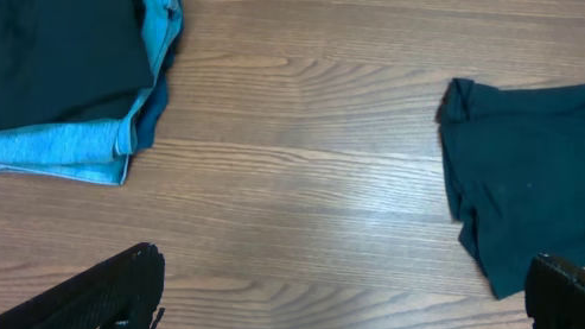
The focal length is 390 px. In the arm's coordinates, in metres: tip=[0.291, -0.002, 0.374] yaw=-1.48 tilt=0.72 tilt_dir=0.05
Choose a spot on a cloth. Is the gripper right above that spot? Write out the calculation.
Cloth: at (78, 151)
Spot straight below the gripper: (334, 238)
Offset right in the picture: about -0.286 m
Offset up in the picture: about 0.089 m
Picture right, in the arm's axes = (cos(yaw), sin(yaw)) = (cos(-1.48), sin(-1.48)) = (0.091, -0.996)
Picture up, in the arm's axes = (-sin(yaw), cos(yaw)) = (0.996, 0.091)
Move = offset right * picture right + offset up * picture up = -0.286 * (0.091, -0.996) + 0.089 * (0.996, 0.091) = (0.063, 0.293) m
Goal = tip + move = (0.291, -0.002) + (0.063, 0.293) = (0.354, 0.291) m
Length of the move = sqrt(0.063^2 + 0.293^2) = 0.300 m
Lined up (within 0.02 m)? 0.300 >= 0.02, so no
